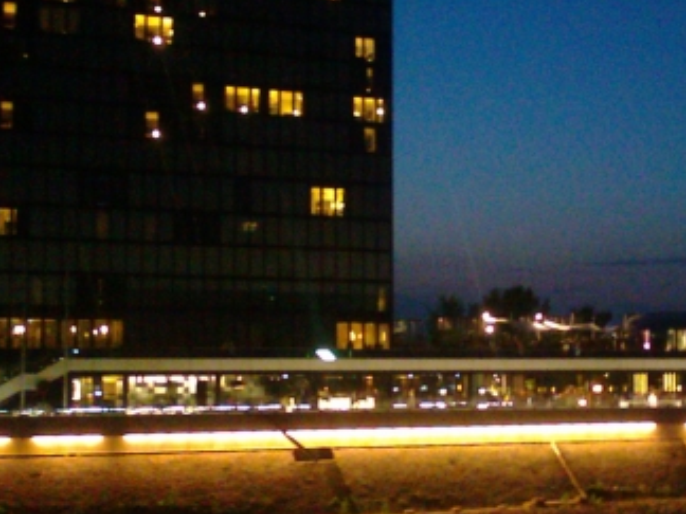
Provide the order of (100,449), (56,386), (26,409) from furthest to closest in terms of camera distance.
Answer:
(56,386) → (26,409) → (100,449)

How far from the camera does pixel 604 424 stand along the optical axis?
178ft

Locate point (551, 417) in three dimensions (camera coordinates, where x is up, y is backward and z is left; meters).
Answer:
(-6.62, -53.47, -8.56)

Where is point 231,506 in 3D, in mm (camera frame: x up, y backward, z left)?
(-8356, -44396, 3686)

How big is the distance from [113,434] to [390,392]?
29394 mm

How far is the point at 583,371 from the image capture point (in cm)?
7695

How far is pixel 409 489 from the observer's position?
4773 cm

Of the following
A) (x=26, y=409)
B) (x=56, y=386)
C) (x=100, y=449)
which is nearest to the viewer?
(x=100, y=449)

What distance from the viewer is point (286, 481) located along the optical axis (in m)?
46.9

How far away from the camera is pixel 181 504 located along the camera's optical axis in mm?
43875

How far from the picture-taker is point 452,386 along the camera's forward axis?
77057mm

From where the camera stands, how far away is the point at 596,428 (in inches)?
2128

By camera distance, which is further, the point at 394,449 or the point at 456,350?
the point at 456,350

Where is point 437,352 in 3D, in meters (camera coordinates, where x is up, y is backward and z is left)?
(-5.63, -77.32, -5.56)

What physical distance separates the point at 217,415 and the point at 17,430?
278 inches

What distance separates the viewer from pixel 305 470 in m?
47.8

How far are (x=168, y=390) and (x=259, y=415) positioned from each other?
22.8m

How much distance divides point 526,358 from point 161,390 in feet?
69.0

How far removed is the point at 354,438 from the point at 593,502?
374 inches

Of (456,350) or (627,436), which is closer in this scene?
(627,436)

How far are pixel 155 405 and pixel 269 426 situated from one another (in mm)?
10240

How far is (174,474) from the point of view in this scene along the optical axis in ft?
151
